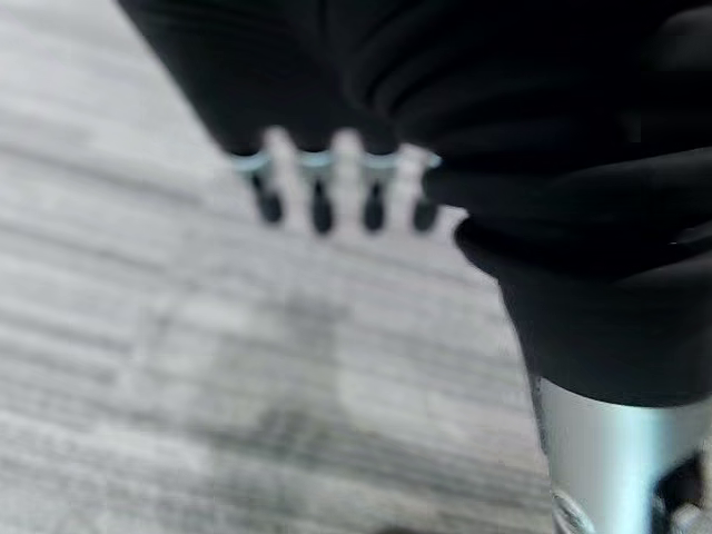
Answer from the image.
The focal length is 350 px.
What's the camera's distance to the spot at pixel (443,125)? (in centimetres) Answer: 6.7
From the camera's point of view, is the spot at pixel (678,279) more than 9.8 centimeters away? Return a boolean. Answer: False
Find the distance between the spot at pixel (213,200) and the camera. (in centimetres) Answer: 34.6
Check which of the spot at pixel (419,403) and the spot at pixel (610,332) is farther from the camera. Answer: spot at pixel (419,403)
Measure the spot at pixel (678,279) to the spot at pixel (419,403), straight line. (in centimetres) Answer: 27.0
What's the depth to the spot at pixel (413,174)? (in centimetres) Answer: 39.8
Please report the distance between the lens and the spot at pixel (249,381). (in centimetres) Answer: 29.1
